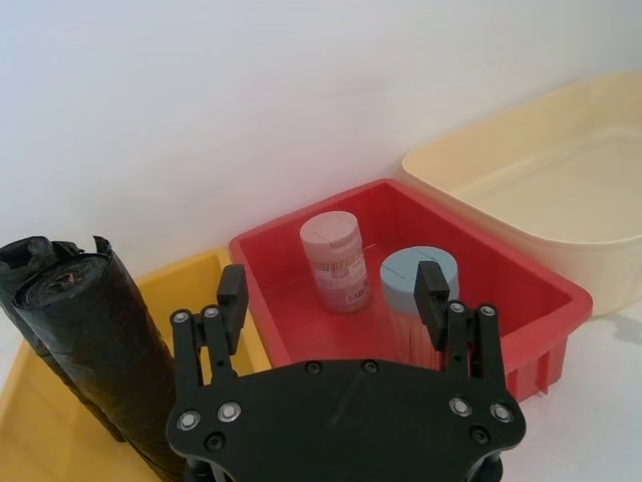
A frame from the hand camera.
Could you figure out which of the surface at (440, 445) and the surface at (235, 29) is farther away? the surface at (235, 29)
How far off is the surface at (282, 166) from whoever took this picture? 39.6 centimeters
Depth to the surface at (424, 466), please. 9.1 centimeters
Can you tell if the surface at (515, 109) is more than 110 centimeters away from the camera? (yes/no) no
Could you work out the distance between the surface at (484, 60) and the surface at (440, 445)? 48.8 centimeters
